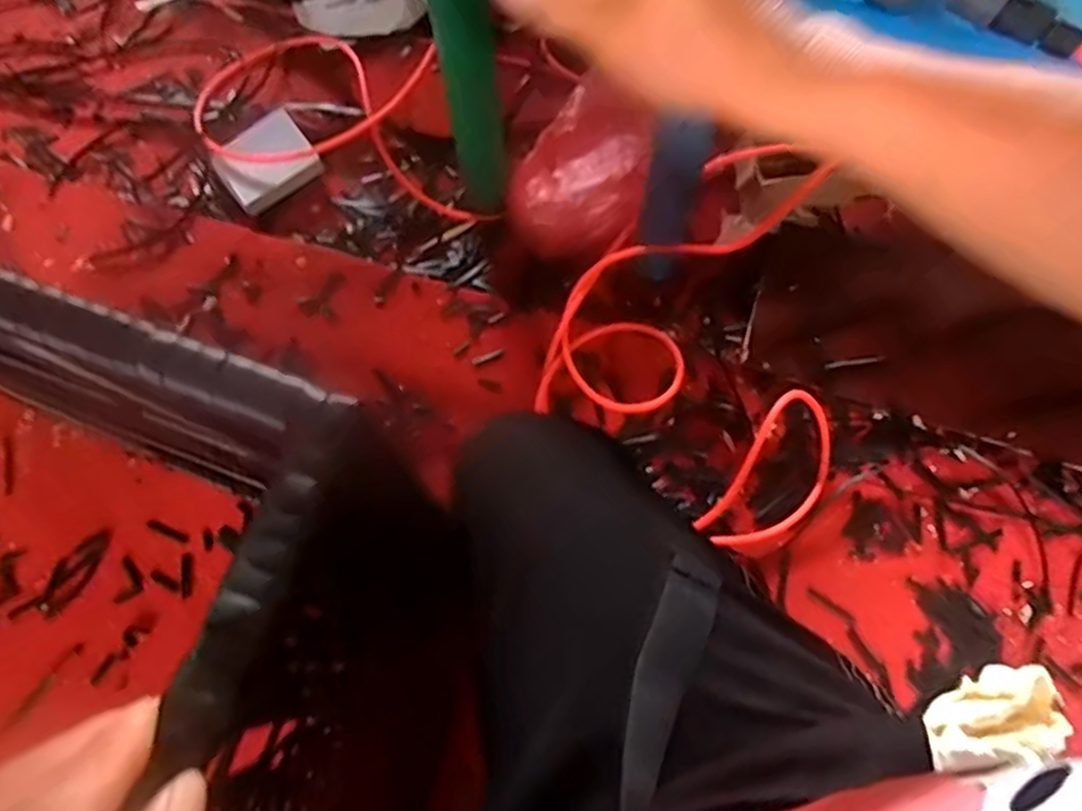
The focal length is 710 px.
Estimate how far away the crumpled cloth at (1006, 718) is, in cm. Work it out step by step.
Edges: (922, 720), (1069, 721)
Physical size ≈ 7.2 cm
Apparent size = √((1069 - 922)² + (721 - 720)²) = 147 px
Depth = focal length · physical size / apparent size = 710 · 7.2 / 147 = 34.8 cm
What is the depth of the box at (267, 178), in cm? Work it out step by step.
Edges: (227, 189), (305, 137)
Physical size ≈ 13.1 cm
Apparent size = √((305 - 227)² + (189 - 137)²) = 94 px
Depth = focal length · physical size / apparent size = 710 · 13.1 / 94 = 98.9 cm
